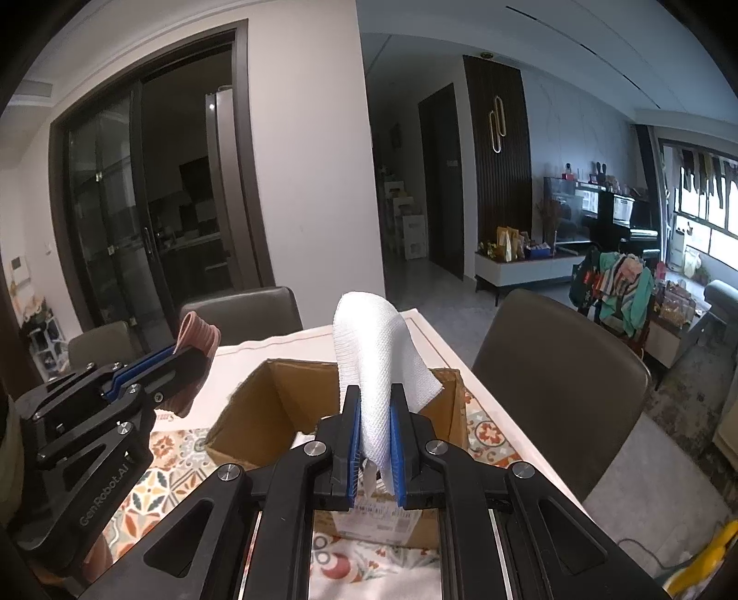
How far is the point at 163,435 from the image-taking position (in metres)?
0.38

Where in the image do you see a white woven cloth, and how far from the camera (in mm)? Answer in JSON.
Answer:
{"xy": [374, 351], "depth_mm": 114}

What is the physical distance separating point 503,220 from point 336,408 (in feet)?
8.30

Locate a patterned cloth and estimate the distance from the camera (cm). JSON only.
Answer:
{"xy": [171, 466], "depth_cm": 32.1}

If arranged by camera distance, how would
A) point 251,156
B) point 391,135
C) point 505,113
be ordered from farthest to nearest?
point 391,135, point 505,113, point 251,156

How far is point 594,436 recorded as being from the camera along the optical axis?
0.28 m

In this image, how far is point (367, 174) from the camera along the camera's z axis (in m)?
1.27

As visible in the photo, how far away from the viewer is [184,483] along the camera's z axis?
0.30 metres

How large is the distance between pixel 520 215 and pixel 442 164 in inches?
39.84

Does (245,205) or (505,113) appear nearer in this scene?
(245,205)

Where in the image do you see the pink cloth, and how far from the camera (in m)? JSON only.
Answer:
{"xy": [201, 337], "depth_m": 0.135}

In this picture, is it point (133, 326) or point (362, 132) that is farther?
point (133, 326)

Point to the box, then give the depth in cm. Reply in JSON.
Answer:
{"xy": [258, 416], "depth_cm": 29.6}

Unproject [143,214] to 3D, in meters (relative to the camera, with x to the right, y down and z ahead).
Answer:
(-1.280, -0.578, 1.121)

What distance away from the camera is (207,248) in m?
2.85

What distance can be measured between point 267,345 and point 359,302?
56.3cm

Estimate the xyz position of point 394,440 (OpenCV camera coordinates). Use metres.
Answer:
(0.007, 0.040, 0.087)

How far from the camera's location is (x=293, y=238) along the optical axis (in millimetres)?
1326

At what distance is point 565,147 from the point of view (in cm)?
206.6

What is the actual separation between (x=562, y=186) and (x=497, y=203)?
0.86 meters

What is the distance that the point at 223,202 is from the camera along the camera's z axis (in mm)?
1366
